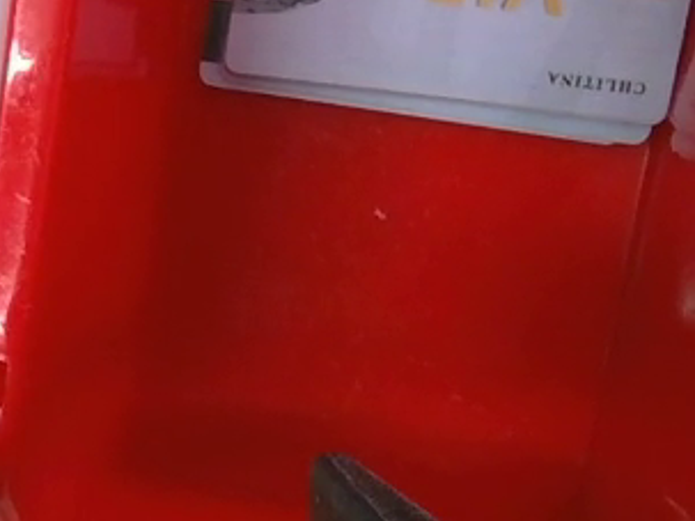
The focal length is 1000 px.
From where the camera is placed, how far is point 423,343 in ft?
0.712

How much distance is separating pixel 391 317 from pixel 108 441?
65 millimetres

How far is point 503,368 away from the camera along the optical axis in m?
0.217

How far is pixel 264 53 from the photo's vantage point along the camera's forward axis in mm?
213

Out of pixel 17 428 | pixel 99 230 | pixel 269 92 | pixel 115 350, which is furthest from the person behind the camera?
pixel 269 92

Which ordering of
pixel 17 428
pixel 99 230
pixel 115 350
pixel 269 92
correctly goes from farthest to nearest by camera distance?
1. pixel 269 92
2. pixel 115 350
3. pixel 99 230
4. pixel 17 428

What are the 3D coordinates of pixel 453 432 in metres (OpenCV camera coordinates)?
(0.021, 0.037, 0.218)

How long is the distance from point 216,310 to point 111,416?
3.3cm

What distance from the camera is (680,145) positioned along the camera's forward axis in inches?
8.05

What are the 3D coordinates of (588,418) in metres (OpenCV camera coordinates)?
(0.048, 0.033, 0.218)

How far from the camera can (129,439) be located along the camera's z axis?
0.691 feet

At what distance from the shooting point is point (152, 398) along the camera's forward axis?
0.215 metres

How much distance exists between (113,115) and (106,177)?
1.0 cm

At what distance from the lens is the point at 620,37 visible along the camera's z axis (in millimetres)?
213

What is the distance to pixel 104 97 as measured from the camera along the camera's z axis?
161mm

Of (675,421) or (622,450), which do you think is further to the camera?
(622,450)

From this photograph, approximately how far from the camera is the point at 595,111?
0.699 ft

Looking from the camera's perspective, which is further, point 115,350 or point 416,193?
point 416,193

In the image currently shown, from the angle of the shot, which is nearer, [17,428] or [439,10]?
[17,428]

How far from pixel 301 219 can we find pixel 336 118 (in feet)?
0.072

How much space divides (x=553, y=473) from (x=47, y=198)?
127 millimetres

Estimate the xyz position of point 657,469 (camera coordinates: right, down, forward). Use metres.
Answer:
(0.052, 0.037, 0.183)

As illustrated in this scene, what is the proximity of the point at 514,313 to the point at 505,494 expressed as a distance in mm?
39
